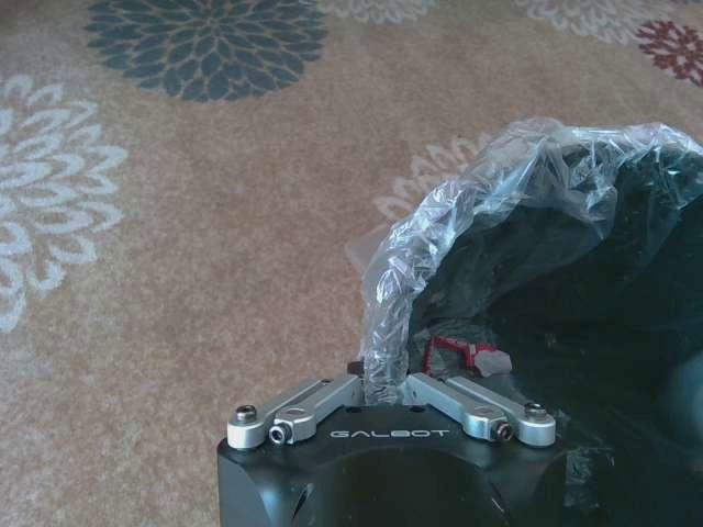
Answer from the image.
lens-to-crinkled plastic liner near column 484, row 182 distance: 15.4 centimetres.
